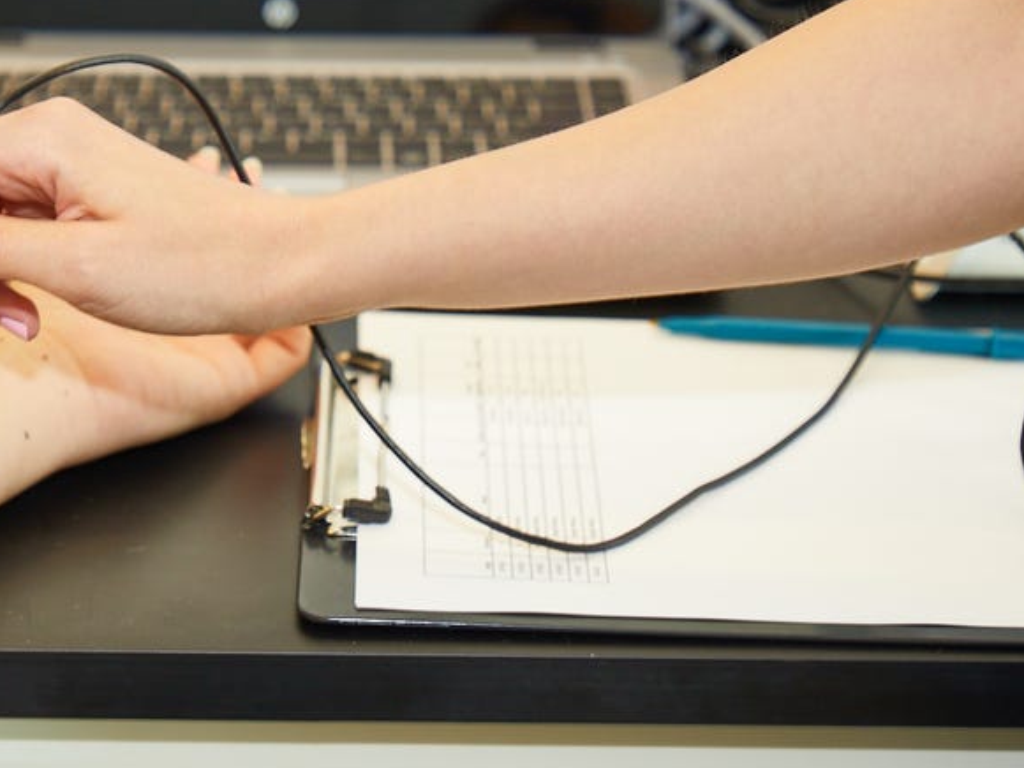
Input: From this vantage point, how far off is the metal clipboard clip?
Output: 91.2 cm.
